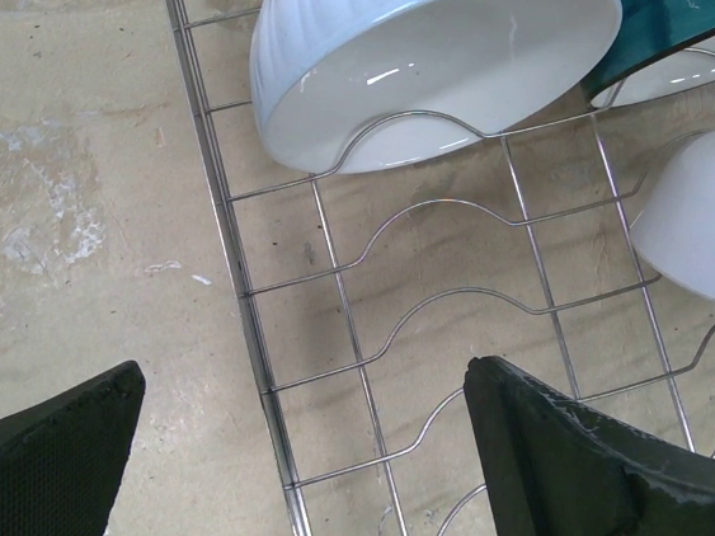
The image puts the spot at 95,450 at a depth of 11.7 centimetres.
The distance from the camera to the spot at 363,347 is 26.2 centimetres.
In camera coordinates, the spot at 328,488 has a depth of 25.3 centimetres.
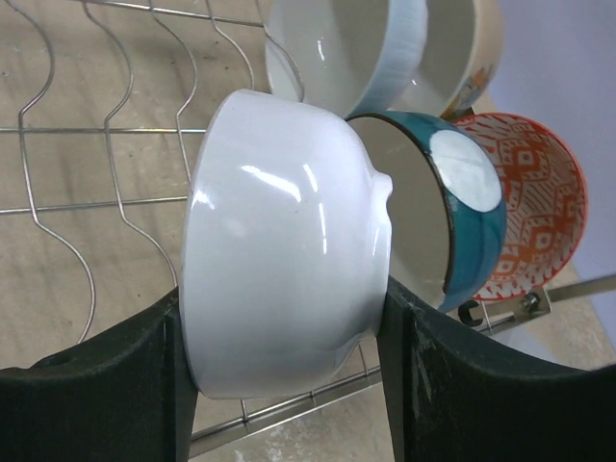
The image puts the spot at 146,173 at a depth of 26.5 centimetres.
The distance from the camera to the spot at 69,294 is 22.3 centimetres.
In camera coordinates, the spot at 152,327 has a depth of 9.2 centimetres.
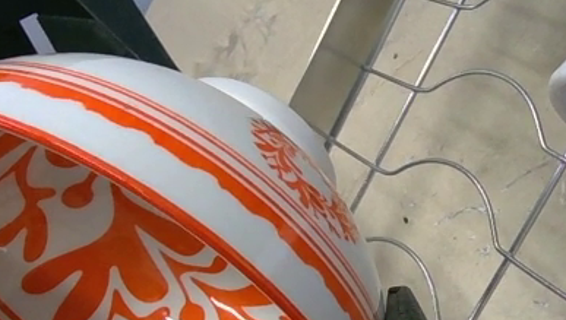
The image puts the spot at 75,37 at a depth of 18.3 centimetres.
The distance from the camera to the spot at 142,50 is 17.7 centimetres.
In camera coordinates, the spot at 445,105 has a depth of 31.6 centimetres.
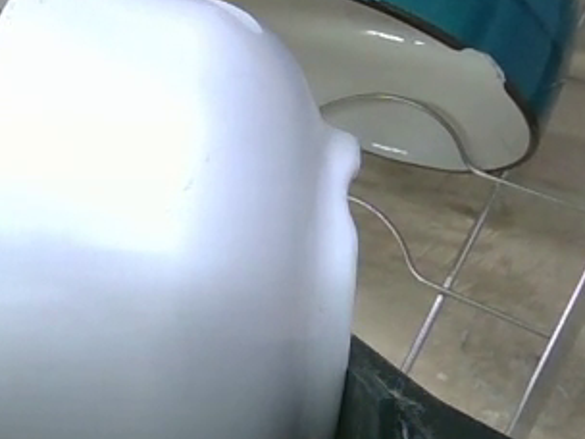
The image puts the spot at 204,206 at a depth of 10.6 centimetres.
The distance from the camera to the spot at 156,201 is 10.4 centimetres.
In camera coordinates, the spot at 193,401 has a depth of 10.3 centimetres.
